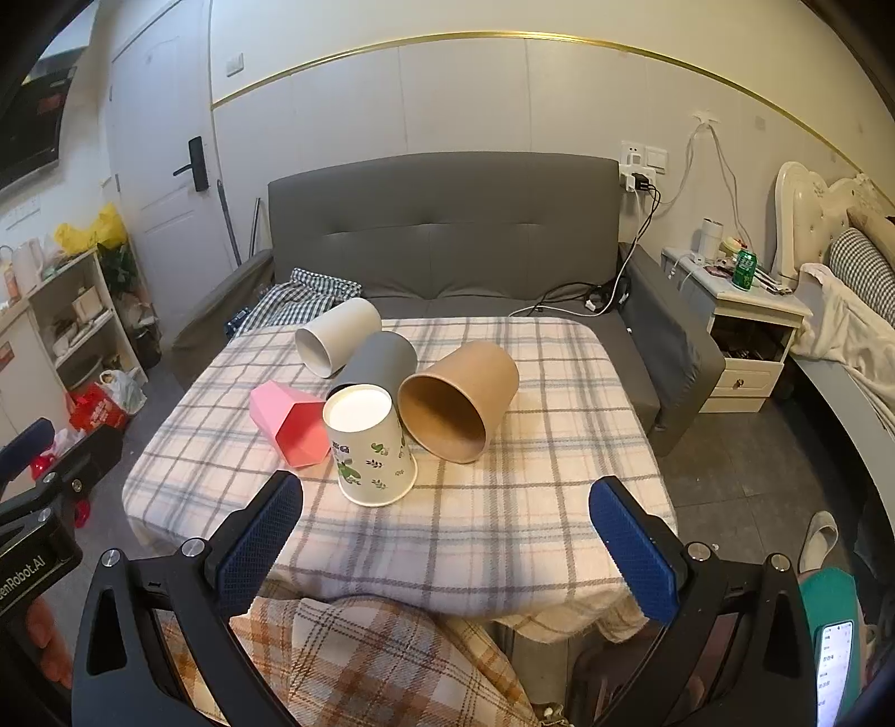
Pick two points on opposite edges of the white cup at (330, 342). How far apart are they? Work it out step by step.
Actual span ≈ 11.9 cm
Opposite edges: (302, 361), (378, 312)
Span in pixels = √((378 - 302)² + (361 - 312)²) = 90 px
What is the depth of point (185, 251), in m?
1.232
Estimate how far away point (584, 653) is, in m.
0.479
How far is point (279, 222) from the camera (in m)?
1.013
